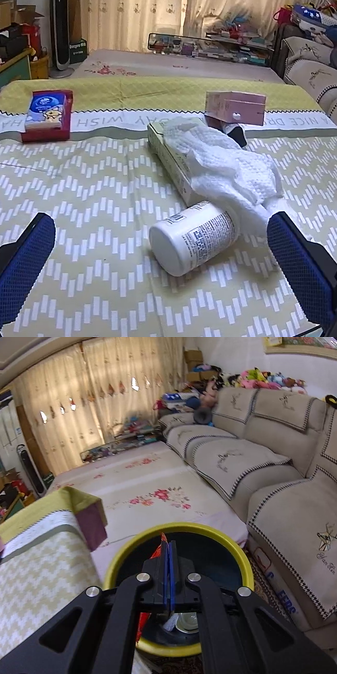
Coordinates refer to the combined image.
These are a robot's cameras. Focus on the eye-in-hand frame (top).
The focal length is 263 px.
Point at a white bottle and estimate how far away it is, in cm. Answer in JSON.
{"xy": [192, 241], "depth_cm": 17.7}
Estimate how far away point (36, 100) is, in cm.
34.8
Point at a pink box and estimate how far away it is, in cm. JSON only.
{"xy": [235, 107], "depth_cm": 29.3}
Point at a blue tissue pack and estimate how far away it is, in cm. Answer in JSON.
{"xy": [48, 116], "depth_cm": 32.1}
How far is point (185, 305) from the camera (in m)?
0.173
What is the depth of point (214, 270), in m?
0.200
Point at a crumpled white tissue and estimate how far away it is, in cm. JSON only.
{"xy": [229, 163], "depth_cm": 21.2}
